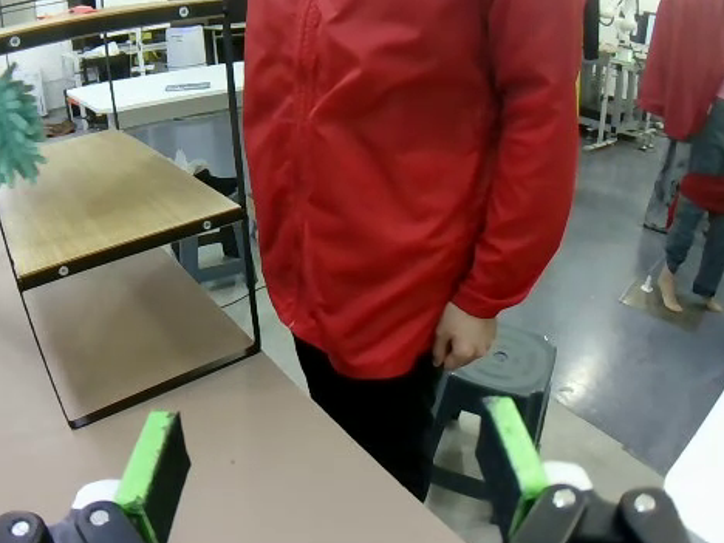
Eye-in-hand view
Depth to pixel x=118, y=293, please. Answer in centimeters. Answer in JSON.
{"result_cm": 66}
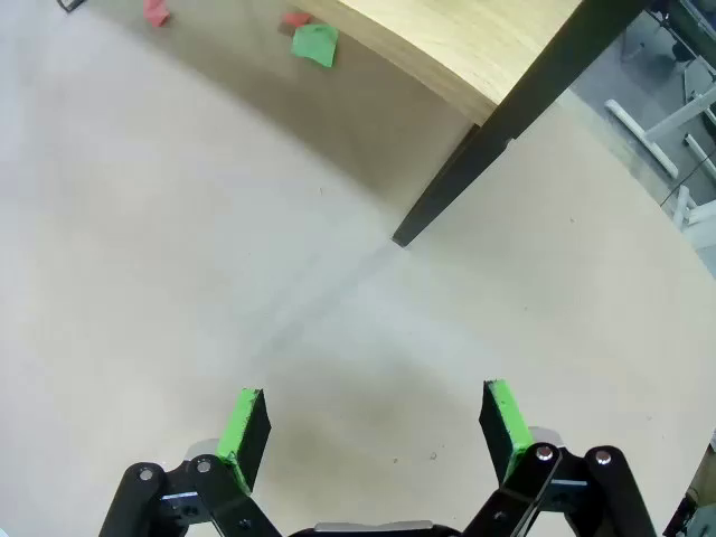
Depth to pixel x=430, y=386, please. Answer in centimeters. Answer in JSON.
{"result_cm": 26}
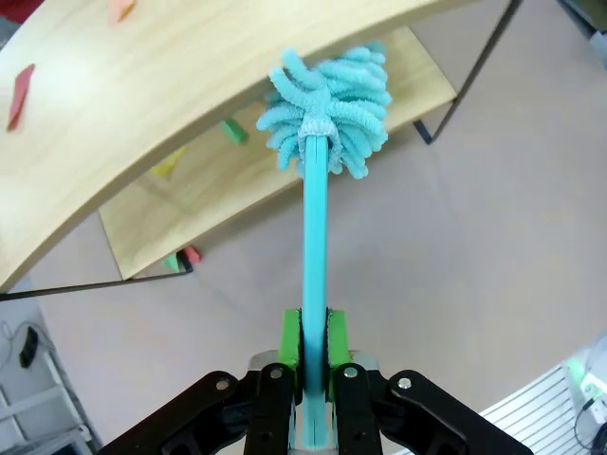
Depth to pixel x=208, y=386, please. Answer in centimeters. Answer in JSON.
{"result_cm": 10}
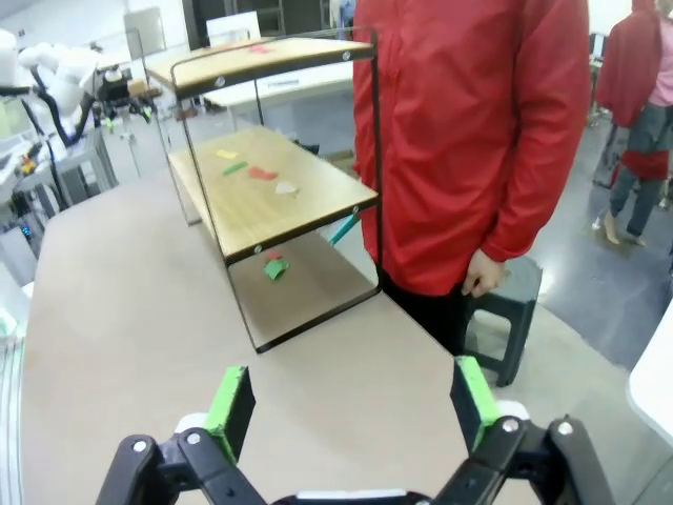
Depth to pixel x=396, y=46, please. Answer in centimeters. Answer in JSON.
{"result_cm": 51}
